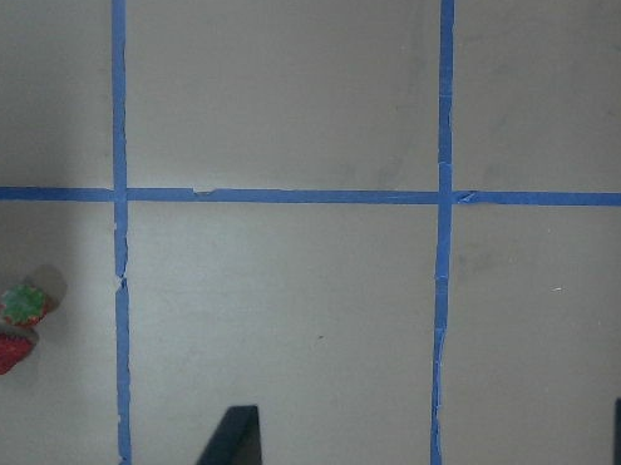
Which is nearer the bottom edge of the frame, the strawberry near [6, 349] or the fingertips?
the fingertips
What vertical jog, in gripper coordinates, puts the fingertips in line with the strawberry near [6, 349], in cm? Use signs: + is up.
-7.4
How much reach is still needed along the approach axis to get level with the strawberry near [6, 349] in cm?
25.4
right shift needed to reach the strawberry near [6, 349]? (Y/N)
N
